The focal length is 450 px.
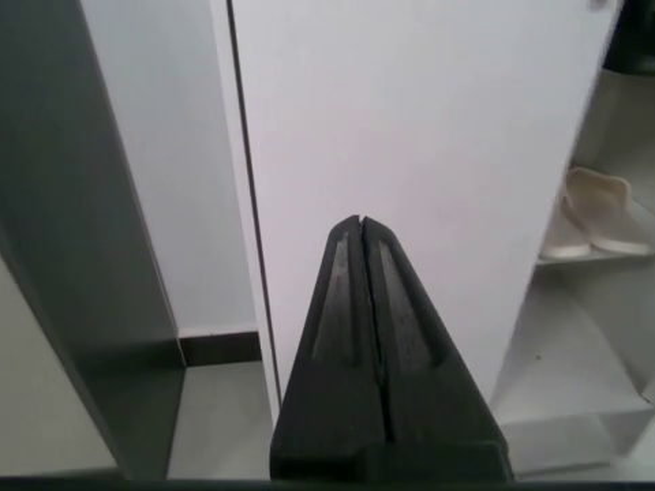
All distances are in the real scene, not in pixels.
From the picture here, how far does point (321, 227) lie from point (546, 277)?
53.5 cm

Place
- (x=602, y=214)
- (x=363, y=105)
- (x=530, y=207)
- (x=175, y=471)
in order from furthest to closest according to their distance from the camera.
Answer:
(x=175, y=471), (x=602, y=214), (x=530, y=207), (x=363, y=105)

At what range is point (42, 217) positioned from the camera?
36.8 centimetres

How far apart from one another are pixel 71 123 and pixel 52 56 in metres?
0.060

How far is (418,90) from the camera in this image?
289mm

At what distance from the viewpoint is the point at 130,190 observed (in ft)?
1.865

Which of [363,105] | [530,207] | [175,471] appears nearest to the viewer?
[363,105]

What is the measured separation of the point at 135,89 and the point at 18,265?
10.62 inches

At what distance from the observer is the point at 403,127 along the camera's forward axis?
302mm

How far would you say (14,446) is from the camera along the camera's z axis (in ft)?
1.479

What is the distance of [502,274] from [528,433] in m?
0.355

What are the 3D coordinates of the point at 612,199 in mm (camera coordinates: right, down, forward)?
(341, -55, 531)

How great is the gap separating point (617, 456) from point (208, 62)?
747mm

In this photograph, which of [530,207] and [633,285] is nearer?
[530,207]

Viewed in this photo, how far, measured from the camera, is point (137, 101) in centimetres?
52.5

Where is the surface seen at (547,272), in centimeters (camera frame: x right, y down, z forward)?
(36.4, 4.4, 73.2)

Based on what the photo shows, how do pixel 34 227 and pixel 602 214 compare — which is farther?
pixel 602 214

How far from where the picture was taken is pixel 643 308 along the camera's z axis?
0.555m

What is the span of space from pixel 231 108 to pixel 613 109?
0.549m

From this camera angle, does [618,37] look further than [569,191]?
No

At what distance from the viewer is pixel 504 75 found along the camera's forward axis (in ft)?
0.951

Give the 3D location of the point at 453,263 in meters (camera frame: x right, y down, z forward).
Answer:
(0.107, 0.016, 0.377)

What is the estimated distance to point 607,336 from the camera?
62.2cm
